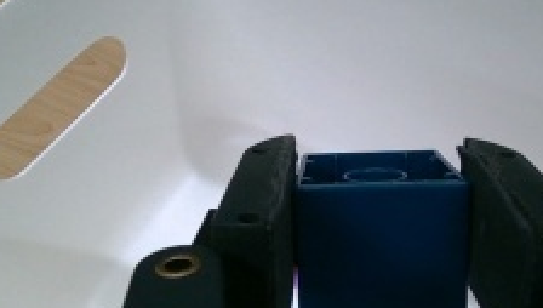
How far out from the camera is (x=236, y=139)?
33.1cm

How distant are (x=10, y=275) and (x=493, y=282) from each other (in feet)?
0.726

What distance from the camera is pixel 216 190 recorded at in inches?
12.65

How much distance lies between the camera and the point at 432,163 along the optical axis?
0.115 metres

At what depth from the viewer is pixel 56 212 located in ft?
0.866

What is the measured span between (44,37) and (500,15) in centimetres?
18.2

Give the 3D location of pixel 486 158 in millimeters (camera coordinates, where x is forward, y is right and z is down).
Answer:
(92, 39, 1)

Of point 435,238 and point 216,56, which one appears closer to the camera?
point 435,238

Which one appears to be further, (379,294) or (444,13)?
(444,13)

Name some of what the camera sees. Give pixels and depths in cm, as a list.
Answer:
- dark blue brick (381, 243): 9.5 cm
- slot handle (52, 105): 40.3 cm

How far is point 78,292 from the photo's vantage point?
281mm

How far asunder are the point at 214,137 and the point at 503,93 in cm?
18.1

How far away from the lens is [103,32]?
9.92 inches

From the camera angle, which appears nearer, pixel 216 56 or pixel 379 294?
pixel 379 294

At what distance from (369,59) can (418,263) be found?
15.5 cm

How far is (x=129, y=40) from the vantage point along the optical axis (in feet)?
0.870

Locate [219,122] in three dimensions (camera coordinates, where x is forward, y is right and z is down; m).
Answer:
(0.327, -0.030, -0.019)

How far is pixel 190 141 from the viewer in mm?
325
